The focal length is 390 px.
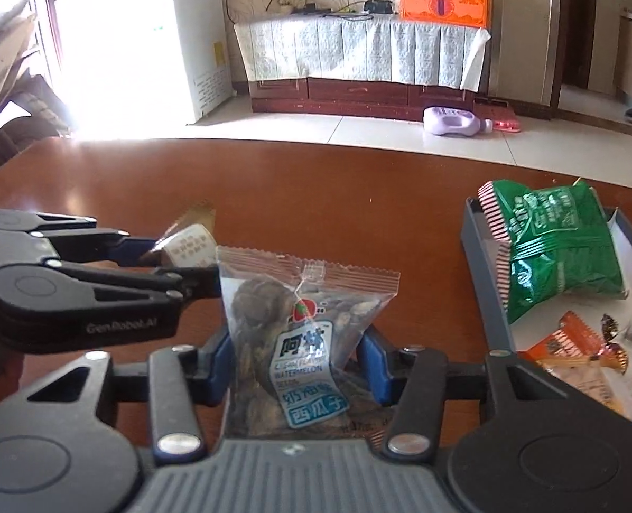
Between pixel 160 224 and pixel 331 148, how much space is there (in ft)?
0.827

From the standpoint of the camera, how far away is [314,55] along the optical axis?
5.762 ft

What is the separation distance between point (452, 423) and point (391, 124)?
1.812 meters

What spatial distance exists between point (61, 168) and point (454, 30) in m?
1.644

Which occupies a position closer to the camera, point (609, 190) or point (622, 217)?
point (622, 217)

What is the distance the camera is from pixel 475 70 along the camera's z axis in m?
1.571

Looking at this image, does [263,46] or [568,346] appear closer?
[568,346]

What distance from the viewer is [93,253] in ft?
0.671

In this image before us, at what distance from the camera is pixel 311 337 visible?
115 mm

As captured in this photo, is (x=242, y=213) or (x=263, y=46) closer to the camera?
(x=242, y=213)

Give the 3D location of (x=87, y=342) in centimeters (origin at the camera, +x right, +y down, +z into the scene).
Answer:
(-8.4, 3.3, 12.5)

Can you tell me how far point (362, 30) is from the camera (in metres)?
1.599

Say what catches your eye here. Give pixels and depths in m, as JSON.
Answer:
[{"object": "grey box", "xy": [484, 280], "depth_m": 0.264}, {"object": "orange packet", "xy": [563, 343], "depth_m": 0.219}, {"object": "gold packet", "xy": [188, 240], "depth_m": 0.213}]

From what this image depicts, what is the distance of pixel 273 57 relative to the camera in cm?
181.4

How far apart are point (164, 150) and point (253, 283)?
517 mm

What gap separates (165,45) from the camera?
1.656 meters

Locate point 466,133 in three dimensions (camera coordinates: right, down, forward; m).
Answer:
(0.701, -0.556, 1.658)

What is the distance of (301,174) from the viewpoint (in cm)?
46.8
